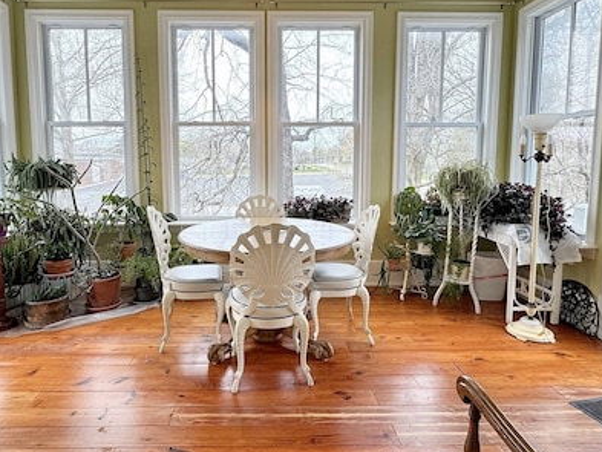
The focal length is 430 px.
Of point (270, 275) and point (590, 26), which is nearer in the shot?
point (270, 275)

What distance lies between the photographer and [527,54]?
369cm

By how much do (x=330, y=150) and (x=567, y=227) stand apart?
1905mm

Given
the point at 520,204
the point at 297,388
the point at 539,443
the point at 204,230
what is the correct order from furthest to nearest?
the point at 520,204, the point at 204,230, the point at 297,388, the point at 539,443

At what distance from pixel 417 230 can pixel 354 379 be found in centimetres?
156

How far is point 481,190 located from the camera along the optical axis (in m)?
3.31

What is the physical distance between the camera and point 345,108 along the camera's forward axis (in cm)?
390

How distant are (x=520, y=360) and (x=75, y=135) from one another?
3834 millimetres

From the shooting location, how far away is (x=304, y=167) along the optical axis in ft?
13.0

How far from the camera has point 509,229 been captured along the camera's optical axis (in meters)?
3.20

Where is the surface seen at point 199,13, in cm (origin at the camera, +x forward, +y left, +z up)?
(355, 88, 185)

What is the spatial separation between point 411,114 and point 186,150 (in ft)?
6.83

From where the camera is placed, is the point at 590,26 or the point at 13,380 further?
the point at 590,26

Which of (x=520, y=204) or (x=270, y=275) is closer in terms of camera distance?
(x=270, y=275)

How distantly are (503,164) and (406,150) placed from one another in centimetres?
87

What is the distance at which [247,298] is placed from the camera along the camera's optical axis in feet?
7.57

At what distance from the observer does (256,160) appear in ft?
12.6

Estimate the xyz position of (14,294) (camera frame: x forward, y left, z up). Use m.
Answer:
(3.26, 2.27, -0.54)

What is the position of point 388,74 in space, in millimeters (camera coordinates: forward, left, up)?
(3828, -764, 1367)

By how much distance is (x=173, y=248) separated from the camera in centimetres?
361

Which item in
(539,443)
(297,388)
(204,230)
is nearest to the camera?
(539,443)

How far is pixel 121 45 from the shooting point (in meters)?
3.58

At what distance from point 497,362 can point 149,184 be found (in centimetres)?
300
